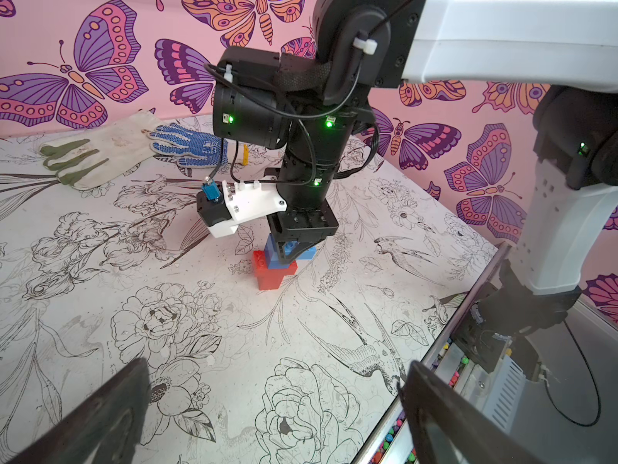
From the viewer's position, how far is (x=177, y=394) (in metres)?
0.287

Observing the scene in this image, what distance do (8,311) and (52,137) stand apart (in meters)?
0.338

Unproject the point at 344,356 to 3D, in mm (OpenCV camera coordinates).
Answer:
(48, 170, 390)

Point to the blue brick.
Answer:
(273, 250)

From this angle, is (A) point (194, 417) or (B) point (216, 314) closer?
(A) point (194, 417)

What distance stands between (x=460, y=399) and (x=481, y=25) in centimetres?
21.6

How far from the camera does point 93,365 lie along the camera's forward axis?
27.1 centimetres

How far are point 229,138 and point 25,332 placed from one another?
320mm

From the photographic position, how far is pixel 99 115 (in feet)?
1.712

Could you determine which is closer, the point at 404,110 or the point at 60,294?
the point at 60,294

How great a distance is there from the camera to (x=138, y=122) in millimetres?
546

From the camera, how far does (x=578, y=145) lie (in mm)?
277

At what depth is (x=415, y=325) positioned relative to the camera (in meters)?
0.471

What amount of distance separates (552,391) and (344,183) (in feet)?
1.670

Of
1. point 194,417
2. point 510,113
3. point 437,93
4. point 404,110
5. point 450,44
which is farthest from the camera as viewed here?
point 404,110

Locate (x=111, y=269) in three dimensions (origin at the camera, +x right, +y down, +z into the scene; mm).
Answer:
(-284, 50, 341)

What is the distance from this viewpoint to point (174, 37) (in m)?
0.539

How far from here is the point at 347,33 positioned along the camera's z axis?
0.560ft

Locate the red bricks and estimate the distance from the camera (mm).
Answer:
(271, 275), 385 mm
